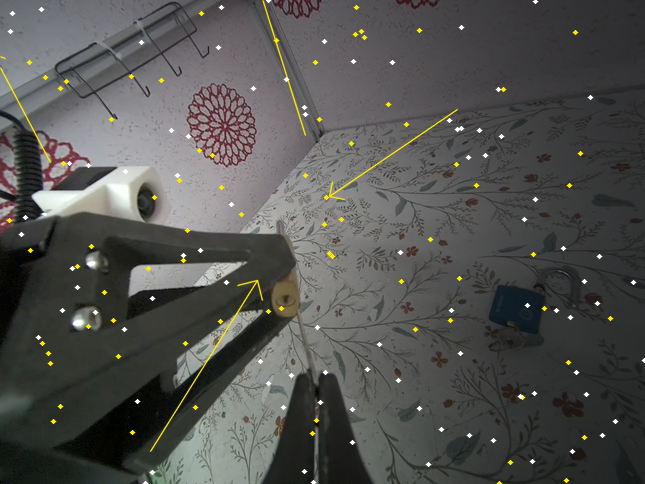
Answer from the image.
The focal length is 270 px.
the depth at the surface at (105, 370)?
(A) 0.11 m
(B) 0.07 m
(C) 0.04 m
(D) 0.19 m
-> (B)
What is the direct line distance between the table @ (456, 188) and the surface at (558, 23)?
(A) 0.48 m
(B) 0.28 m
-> (B)
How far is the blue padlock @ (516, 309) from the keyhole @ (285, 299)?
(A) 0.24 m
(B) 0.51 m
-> (A)
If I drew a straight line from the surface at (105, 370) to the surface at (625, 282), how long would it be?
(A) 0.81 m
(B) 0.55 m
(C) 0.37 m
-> (C)
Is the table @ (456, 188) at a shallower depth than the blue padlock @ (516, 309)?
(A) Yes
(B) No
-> (B)
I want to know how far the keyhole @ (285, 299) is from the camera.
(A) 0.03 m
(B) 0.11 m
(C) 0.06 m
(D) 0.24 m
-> (B)
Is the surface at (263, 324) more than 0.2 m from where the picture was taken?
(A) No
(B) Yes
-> (A)
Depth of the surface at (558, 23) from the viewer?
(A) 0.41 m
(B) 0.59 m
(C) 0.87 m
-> (A)
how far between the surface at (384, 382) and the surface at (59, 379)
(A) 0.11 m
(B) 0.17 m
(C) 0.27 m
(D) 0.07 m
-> (C)
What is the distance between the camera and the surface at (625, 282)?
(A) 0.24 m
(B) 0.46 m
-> (A)
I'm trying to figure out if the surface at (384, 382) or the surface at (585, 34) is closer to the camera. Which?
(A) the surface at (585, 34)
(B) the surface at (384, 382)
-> (B)
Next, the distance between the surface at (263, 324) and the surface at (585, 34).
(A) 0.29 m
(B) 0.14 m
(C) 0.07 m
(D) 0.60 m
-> (D)
